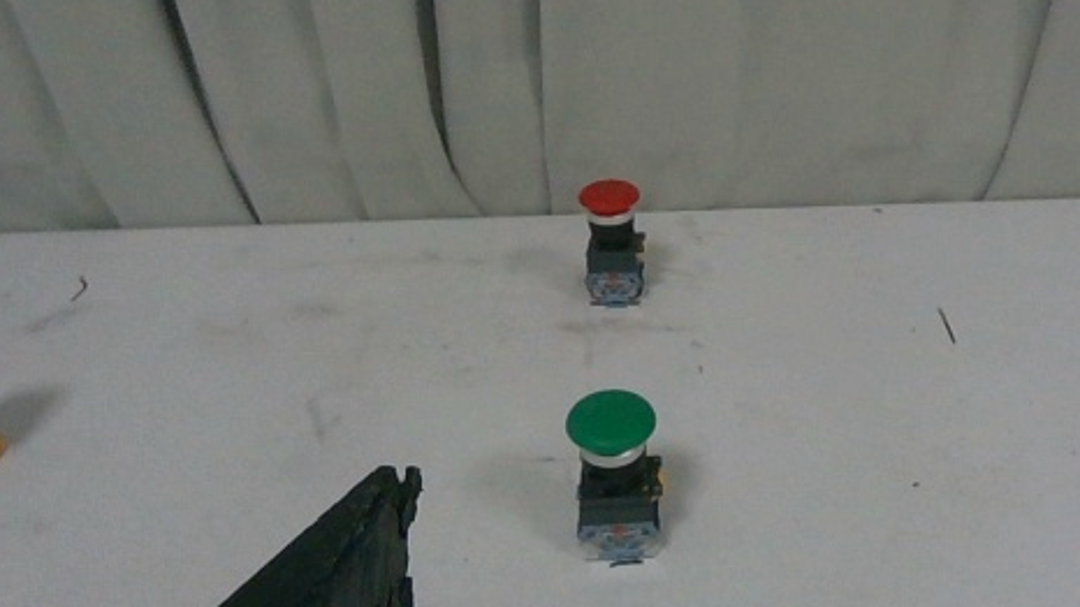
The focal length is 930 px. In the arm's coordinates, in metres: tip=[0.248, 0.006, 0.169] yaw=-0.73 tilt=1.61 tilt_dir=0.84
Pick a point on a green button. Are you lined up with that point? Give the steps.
Green button: pixel (610, 425)
Where the gripper would land if it went straight down: below the picture
Error right in the picture ~ -0.041 m
Error up in the picture ~ 0.238 m
Picture right, in the arm's axes = (cos(yaw), sin(yaw)) = (cos(-0.73), sin(-0.73)) = (0.745, -0.667)
Picture up, in the arm's axes = (-sin(yaw), cos(yaw)) = (0.667, 0.745)
Move = error right * picture right + error up * picture up = -0.041 * (0.745, -0.667) + 0.238 * (0.667, 0.745) = (0.128, 0.205) m
New position = tip + move = (0.248, 0.006) + (0.128, 0.205) = (0.376, 0.211) m
Length of the move = sqrt(0.128**2 + 0.205**2) = 0.242 m
Lined up (within 0.02 m)? 0.242 >= 0.02, so no
